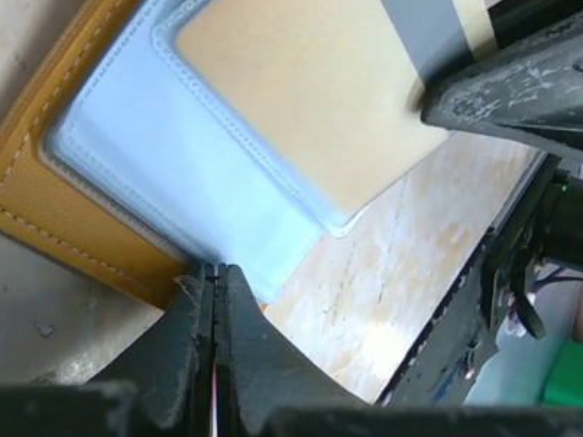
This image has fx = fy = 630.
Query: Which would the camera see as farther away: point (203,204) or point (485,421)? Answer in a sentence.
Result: Looking at point (203,204) and point (485,421), the one further back is point (203,204).
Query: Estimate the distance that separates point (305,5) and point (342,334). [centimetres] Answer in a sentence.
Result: Measured point to point, point (305,5) and point (342,334) are 15.5 cm apart.
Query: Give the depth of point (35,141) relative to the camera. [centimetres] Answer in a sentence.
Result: The camera sees point (35,141) at a depth of 9.8 cm.
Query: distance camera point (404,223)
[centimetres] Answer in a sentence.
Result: In this image, the depth of point (404,223) is roughly 26.8 cm.
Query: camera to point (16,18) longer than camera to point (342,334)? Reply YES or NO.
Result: NO
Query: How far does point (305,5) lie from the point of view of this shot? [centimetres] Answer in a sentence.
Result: Point (305,5) is at a depth of 11.7 cm.
